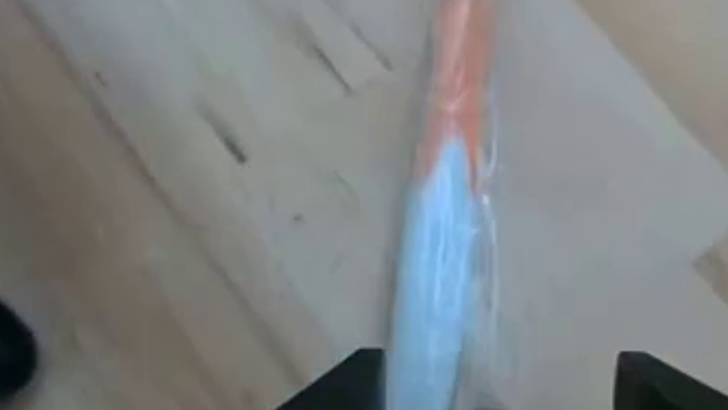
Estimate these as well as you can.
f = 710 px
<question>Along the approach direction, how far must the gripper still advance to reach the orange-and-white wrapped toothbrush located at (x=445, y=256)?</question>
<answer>33 millimetres.</answer>
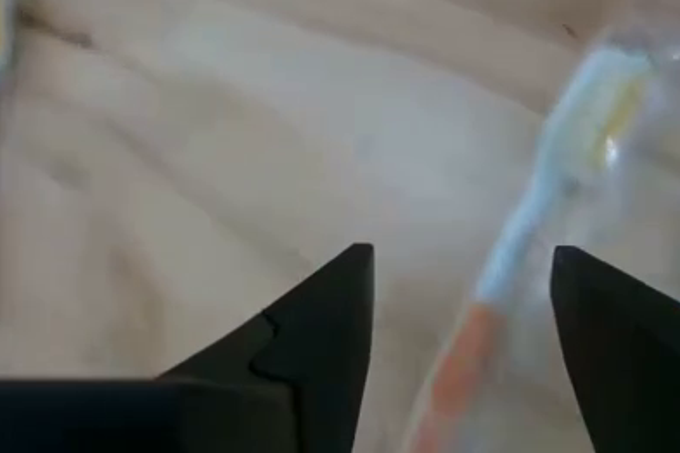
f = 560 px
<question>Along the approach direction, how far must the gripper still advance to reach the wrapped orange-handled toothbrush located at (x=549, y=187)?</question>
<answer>27 millimetres.</answer>
